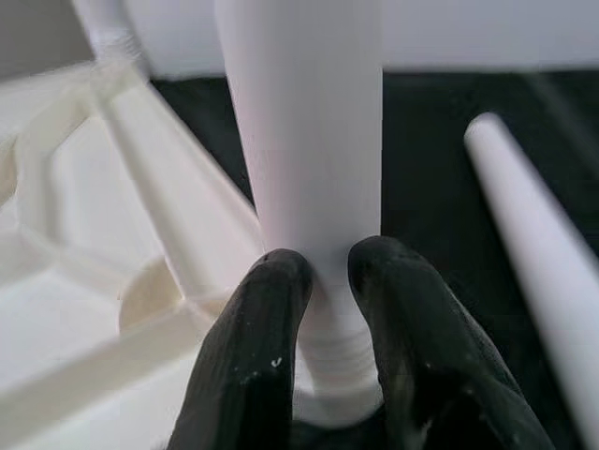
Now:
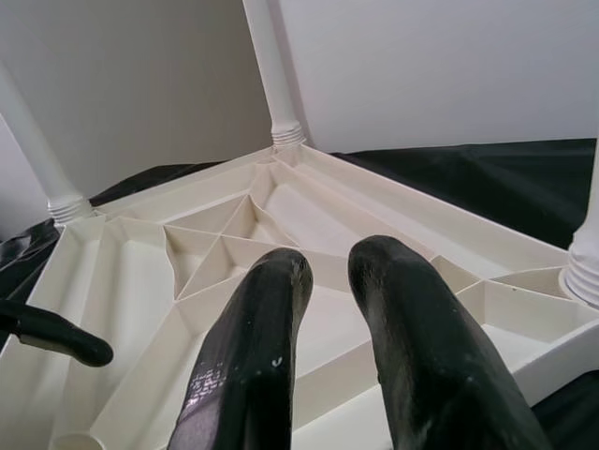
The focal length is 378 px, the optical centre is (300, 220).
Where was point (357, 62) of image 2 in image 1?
out of view
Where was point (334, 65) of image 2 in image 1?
out of view
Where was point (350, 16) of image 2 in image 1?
out of view
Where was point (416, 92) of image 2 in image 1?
out of view
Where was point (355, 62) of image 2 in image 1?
out of view
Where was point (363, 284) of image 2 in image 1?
on the gripper
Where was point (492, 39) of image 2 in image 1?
out of view
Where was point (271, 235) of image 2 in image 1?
[62, 169]
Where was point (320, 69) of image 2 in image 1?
out of view
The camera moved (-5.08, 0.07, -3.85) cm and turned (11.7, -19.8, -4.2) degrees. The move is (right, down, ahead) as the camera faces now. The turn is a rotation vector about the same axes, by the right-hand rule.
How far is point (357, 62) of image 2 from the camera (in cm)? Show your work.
Same point in image 1: out of view, so can't triangulate
Depth ≈ 53.8 cm
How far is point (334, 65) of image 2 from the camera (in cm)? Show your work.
Same point in image 1: out of view, so can't triangulate
Depth ≈ 56.0 cm
